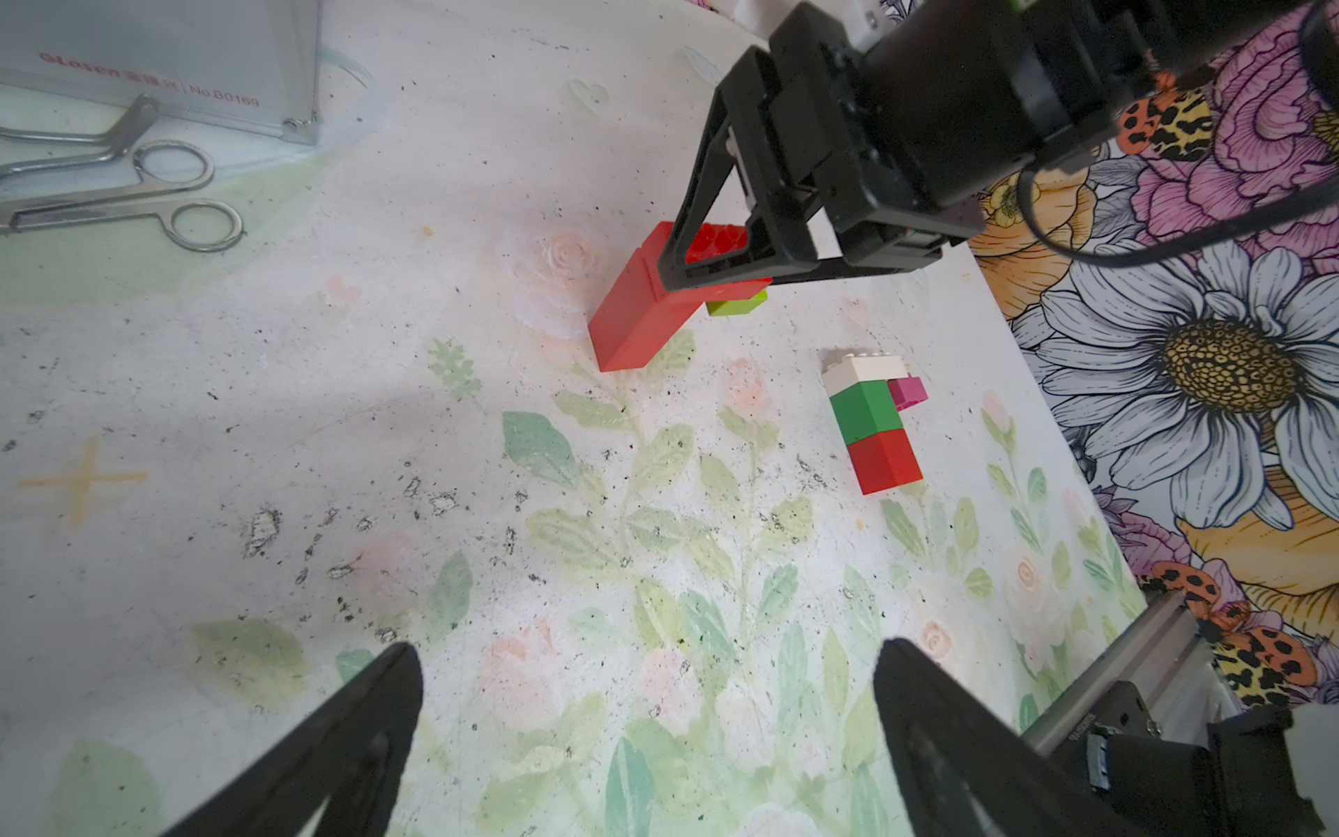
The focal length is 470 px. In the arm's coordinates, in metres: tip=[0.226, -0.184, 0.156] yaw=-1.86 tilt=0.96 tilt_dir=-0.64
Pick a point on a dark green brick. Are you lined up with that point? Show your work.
Dark green brick: pixel (862, 405)
Where the gripper would land if it went straight down: (515, 643)
Gap right in the image: about 0.242 m
Gap up in the image: about 0.150 m
Image right, in the arm's axes = (cos(yaw), sin(yaw)) = (cos(-1.86), sin(-1.86)) = (-0.285, -0.958)
Image up, in the arm's axes = (-sin(yaw), cos(yaw)) = (0.958, -0.285)
Move = gap right * image right + gap up * image up = 0.242 * (-0.285, -0.958) + 0.150 * (0.958, -0.285) = (0.075, -0.275) m
Target = tip + move = (0.226, -0.184) + (0.075, -0.275) = (0.301, -0.459) m
Length of the move = sqrt(0.075^2 + (-0.275)^2) = 0.285 m
Lined up (within 0.02 m)? 0.285 >= 0.02, so no
